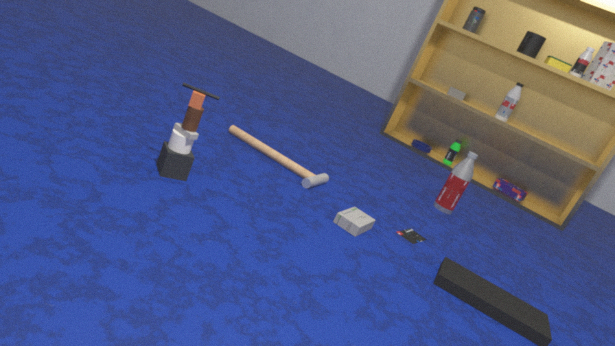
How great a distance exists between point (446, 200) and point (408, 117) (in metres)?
0.942

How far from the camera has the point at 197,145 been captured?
3.977 feet

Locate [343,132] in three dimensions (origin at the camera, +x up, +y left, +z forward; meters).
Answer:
(0.168, -0.151, 2.018)

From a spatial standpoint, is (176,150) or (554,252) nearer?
(176,150)

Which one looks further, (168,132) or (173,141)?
(168,132)

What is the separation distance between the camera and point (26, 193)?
2.435 feet

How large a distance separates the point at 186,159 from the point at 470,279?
0.672 meters

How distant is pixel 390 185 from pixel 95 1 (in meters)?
1.814

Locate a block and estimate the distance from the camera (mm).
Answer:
(196, 100), 948 mm

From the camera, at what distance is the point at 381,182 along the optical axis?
5.188 ft

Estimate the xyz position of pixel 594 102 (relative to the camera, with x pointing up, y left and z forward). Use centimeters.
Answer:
(30.0, -122.5, 205.8)

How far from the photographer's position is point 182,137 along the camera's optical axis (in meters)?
0.967

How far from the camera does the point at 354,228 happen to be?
1100mm

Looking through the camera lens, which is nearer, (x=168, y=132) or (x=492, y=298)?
(x=492, y=298)

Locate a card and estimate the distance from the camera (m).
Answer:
[411, 235], 1.251 m

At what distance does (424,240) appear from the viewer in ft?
4.135

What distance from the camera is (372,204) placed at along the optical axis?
1347 millimetres

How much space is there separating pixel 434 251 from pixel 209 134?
26.39 inches

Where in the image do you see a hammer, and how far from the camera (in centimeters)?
[281, 159], 132.6 centimeters

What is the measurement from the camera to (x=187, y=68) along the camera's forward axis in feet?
6.303
